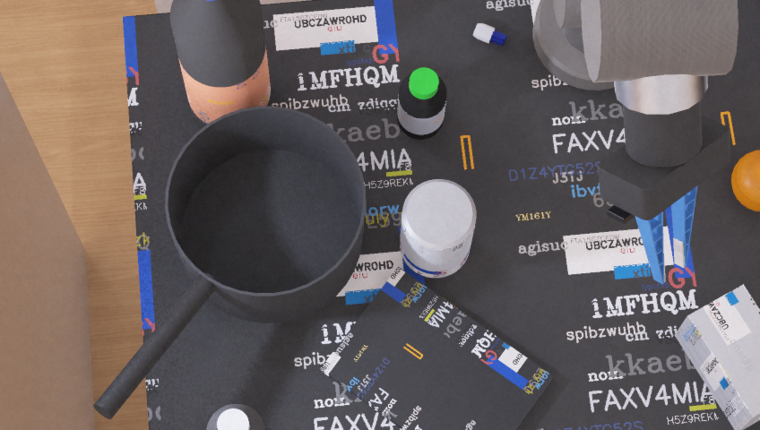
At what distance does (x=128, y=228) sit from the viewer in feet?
9.200

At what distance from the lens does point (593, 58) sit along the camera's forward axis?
145.8 centimetres

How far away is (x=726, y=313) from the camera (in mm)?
1805

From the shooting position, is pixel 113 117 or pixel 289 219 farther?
pixel 113 117

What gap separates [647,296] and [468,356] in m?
0.202

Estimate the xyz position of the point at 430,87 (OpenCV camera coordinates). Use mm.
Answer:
(52, -131, 1849)

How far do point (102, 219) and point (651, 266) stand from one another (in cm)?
137.3

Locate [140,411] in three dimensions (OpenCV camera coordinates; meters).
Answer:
(-0.360, 0.295, 2.715)

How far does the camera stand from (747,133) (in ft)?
6.398

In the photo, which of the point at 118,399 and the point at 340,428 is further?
the point at 340,428

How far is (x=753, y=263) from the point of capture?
1904mm

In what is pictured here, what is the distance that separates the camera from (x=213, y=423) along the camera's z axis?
1.738 meters

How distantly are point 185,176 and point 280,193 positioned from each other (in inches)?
4.45

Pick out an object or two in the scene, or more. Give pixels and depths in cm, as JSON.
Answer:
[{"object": "bottle", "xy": [421, 104], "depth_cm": 186.4}, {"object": "pot", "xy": [256, 226], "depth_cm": 190.5}]

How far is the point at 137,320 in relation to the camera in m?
2.759

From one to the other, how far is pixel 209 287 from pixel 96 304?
1.034 meters

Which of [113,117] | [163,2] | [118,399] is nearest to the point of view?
[118,399]

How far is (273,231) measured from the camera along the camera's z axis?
190.3cm
